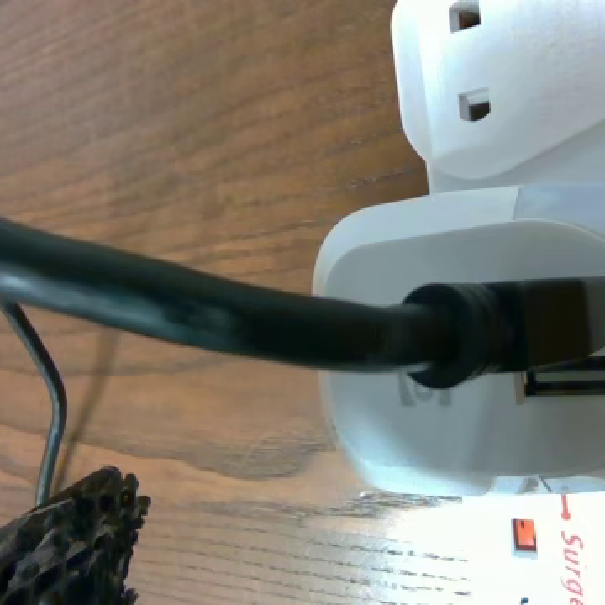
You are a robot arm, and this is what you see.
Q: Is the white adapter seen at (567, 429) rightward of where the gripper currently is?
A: Yes
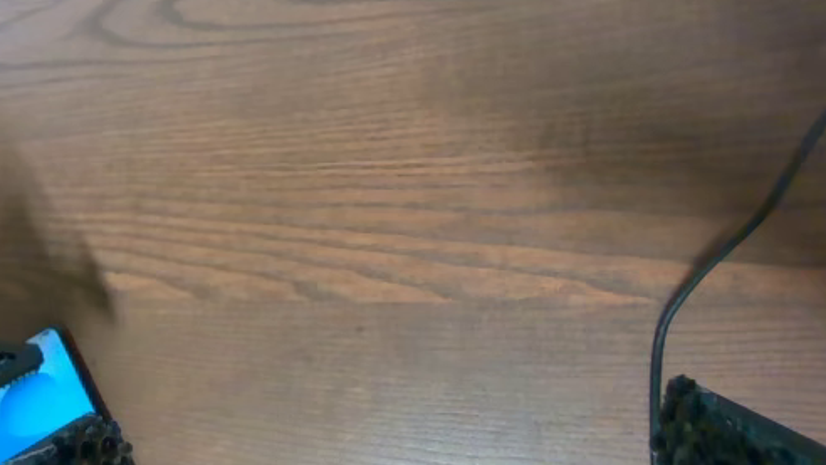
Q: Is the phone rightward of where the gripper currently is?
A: No
